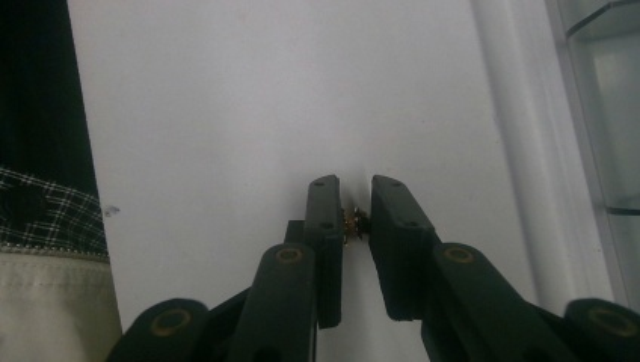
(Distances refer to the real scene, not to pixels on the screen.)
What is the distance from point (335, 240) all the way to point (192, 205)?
65 millimetres

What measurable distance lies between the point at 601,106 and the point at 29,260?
20.2 centimetres

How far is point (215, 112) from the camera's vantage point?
0.11m

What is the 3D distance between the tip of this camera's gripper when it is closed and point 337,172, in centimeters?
1.0

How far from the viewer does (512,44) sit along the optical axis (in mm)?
118

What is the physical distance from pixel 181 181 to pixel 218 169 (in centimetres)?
1.3

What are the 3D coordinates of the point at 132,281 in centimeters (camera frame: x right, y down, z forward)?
(-6.4, 3.4, 11.0)

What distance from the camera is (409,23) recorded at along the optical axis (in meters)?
0.12

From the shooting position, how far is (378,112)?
115 mm

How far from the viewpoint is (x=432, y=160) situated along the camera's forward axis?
0.12 meters

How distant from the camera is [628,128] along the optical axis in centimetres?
9.6

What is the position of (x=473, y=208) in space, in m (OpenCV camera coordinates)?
(0.054, 0.010, 0.115)

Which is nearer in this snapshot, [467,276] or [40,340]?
[467,276]

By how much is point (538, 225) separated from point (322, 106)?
87mm

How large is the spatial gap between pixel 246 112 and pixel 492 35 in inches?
3.64

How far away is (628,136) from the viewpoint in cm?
9.6

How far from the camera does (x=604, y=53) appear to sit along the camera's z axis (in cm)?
10.0

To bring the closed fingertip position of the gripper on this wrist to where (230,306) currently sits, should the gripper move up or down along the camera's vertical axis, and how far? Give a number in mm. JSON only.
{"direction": "down", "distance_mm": 17}

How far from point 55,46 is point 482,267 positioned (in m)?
0.19

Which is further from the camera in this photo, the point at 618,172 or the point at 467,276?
the point at 618,172

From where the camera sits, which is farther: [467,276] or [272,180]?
[272,180]

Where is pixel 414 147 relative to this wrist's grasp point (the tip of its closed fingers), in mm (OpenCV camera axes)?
(24, -18, 3)

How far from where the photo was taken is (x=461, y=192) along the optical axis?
0.12 metres

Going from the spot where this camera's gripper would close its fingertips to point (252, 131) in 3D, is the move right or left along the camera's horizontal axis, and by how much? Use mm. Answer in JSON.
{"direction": "left", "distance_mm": 32}

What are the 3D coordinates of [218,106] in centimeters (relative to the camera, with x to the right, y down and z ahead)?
(-3.5, -2.6, 11.4)
